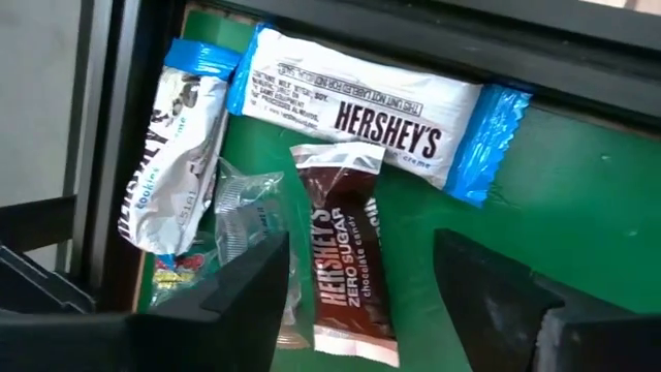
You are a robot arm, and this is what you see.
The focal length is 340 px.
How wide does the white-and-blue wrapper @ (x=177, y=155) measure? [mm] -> 27 millimeters
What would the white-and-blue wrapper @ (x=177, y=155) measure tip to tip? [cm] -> 8.1 centimeters
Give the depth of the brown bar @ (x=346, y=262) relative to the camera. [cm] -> 11.2 centimeters
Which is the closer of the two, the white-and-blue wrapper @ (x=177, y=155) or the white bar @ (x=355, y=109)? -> the white bar
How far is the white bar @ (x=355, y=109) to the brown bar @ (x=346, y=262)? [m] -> 0.050 meters
